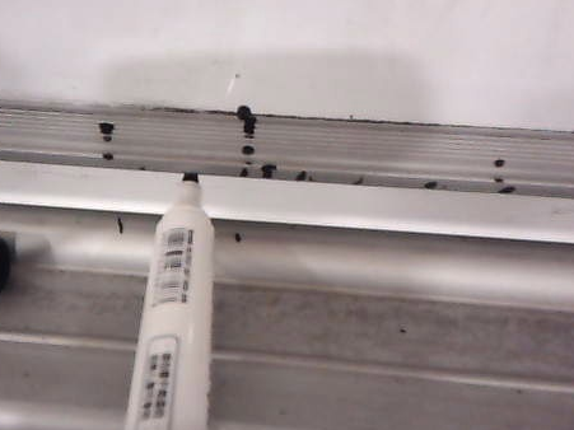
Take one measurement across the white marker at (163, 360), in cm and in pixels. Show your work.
Real size: about 1.4 cm
Edge pixels: (135, 359), (209, 363)
Apparent size = sqrt((209 - 135)^2 + (363 - 359)^2) = 74 px
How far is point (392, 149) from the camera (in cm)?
14.5
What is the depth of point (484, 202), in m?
0.151
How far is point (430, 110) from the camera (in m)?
0.140
